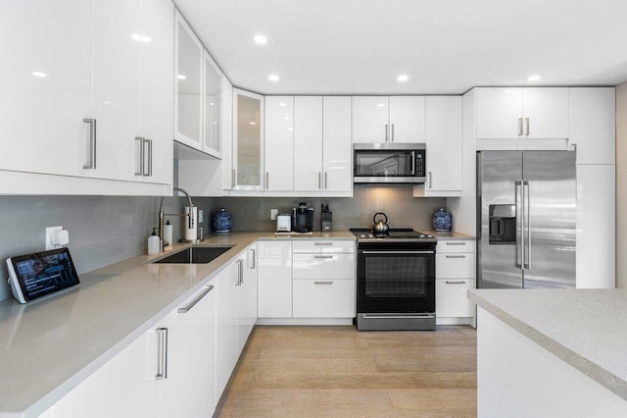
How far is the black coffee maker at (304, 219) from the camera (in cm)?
351.6
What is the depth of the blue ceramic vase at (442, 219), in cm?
363.6
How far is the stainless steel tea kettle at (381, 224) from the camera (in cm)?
337.6
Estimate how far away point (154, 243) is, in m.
2.148
